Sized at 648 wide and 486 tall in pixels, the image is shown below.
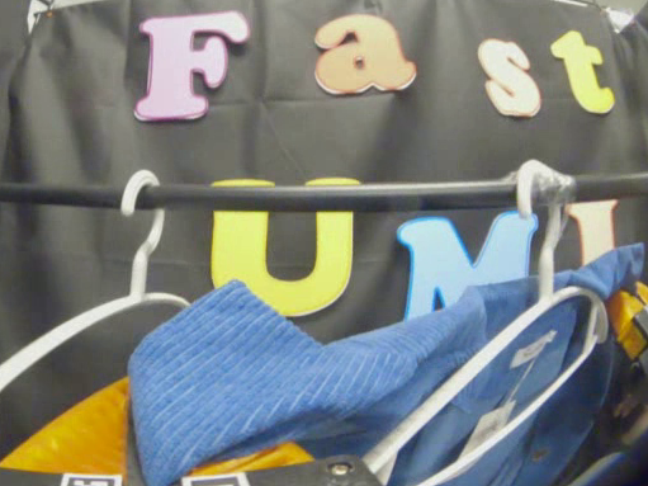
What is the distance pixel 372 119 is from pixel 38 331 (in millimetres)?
887

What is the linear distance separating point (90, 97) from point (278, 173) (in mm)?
490

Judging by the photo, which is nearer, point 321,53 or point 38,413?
point 38,413

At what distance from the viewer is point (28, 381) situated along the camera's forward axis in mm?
653

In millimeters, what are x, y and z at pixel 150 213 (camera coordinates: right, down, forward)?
(-350, -63, 763)

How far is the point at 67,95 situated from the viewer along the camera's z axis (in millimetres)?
743

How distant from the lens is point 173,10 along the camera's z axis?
81.6 cm

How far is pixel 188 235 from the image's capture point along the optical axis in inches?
30.80

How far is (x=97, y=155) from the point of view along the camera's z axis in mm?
755

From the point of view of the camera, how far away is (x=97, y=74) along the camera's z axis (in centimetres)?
77.3

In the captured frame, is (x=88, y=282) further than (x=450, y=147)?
No

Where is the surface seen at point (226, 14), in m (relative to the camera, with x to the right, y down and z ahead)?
(-0.196, -0.627, 0.824)

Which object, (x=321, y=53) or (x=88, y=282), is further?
(x=321, y=53)

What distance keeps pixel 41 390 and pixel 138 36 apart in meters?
0.99

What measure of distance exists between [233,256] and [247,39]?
57.4 centimetres

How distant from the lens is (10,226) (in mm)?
682

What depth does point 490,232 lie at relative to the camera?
34.44 inches

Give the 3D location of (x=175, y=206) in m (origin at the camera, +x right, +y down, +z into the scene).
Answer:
(-0.090, -0.025, 0.233)

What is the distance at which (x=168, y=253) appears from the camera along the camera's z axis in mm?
772

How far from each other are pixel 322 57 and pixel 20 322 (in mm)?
963

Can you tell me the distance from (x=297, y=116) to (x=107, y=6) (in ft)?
2.10
